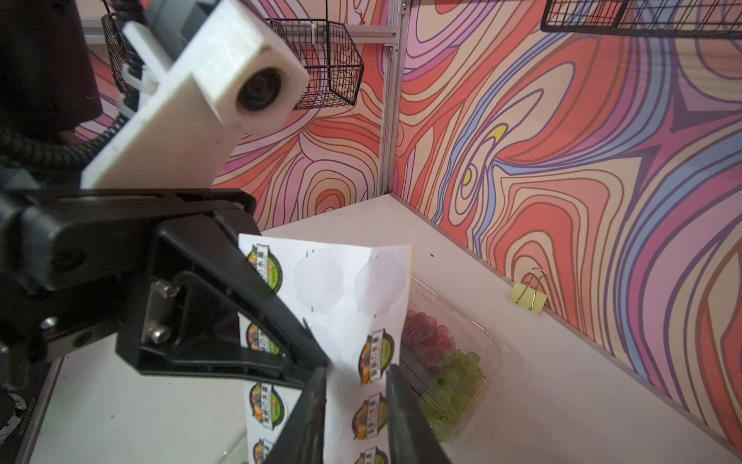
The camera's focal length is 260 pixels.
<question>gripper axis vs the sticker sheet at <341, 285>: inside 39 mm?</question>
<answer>Yep</answer>
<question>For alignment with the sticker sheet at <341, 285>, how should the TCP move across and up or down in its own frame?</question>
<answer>0.3 in left, 1.1 in up.</answer>
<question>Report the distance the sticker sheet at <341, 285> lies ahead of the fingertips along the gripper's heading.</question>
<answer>0.6 in forward.</answer>
